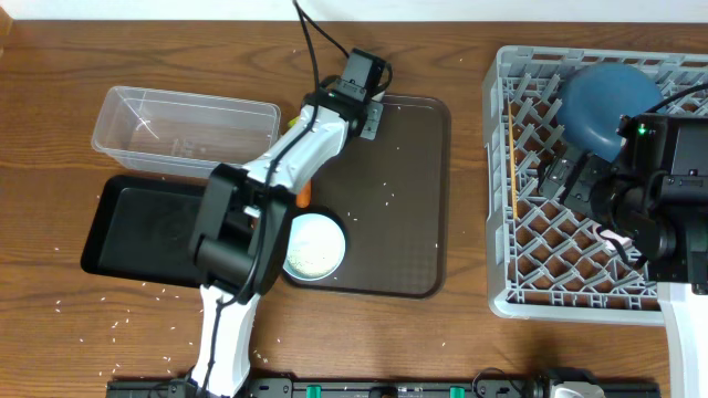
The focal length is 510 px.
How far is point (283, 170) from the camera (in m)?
0.552
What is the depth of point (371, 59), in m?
0.709
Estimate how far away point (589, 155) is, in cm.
56.2
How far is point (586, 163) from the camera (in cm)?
56.3
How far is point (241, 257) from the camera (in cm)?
53.2
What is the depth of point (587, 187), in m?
0.570
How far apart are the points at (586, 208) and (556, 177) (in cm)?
4.8
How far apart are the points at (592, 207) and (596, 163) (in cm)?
5.0
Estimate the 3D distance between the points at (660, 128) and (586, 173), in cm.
11.8
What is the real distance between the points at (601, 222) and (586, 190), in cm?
4.3
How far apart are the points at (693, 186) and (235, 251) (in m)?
0.439
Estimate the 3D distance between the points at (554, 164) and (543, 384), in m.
0.321
